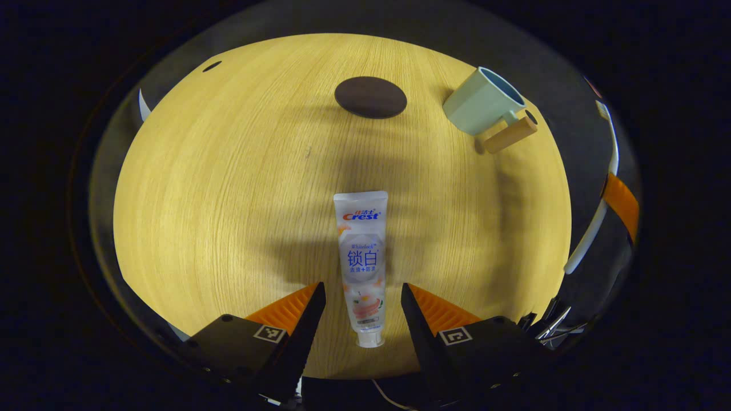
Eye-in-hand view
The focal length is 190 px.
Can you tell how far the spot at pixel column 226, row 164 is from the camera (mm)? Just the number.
149

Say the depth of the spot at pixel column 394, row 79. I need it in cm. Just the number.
20.2

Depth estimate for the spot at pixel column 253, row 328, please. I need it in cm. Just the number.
6.1

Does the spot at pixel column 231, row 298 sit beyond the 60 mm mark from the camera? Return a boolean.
True

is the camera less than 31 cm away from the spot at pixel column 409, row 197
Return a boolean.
True

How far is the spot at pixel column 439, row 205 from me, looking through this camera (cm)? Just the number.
18.1

